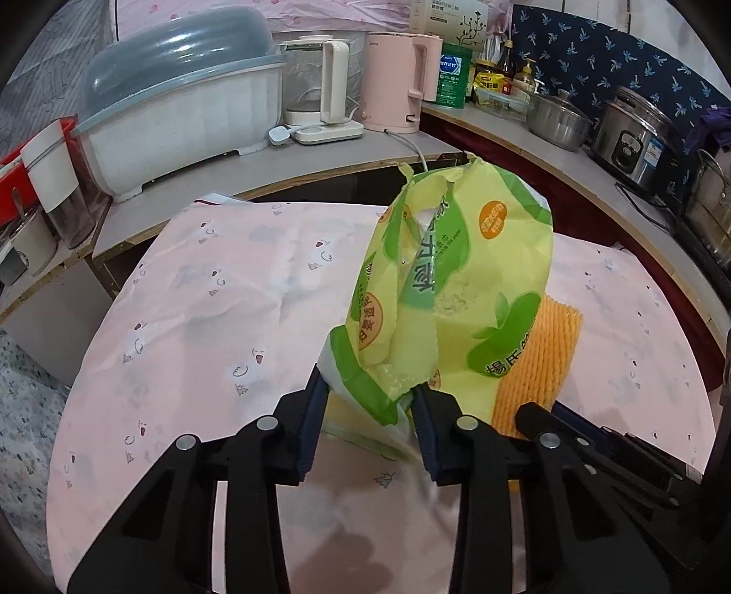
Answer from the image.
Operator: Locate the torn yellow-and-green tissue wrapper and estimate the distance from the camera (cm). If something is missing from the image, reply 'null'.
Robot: <457, 274>, 11.3 centimetres
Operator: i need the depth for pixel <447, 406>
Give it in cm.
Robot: Roughly 8.7 centimetres
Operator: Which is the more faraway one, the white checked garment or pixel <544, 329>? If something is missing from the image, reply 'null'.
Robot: null
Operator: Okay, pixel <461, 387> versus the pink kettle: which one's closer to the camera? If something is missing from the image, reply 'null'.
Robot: Pixel <461, 387>
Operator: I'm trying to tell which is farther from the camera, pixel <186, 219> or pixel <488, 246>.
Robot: Pixel <186, 219>
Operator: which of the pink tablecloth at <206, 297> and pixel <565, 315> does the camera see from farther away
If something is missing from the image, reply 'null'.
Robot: The pink tablecloth at <206, 297>
